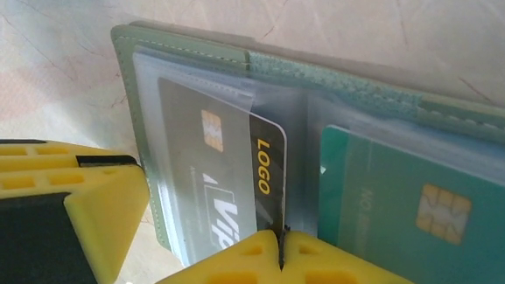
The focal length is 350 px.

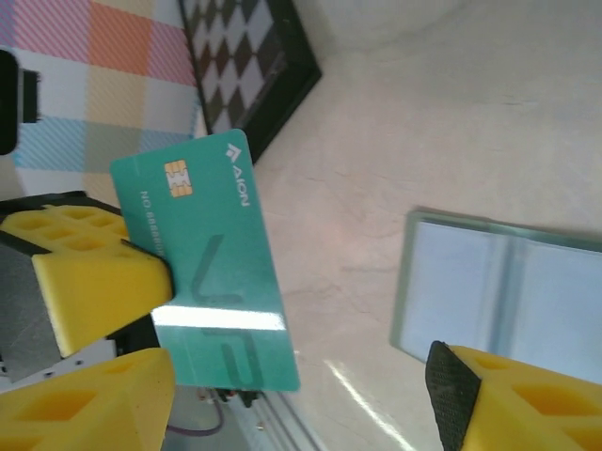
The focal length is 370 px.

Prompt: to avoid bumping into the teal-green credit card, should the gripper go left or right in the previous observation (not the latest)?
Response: Left

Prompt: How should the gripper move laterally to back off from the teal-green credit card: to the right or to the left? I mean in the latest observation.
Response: Right

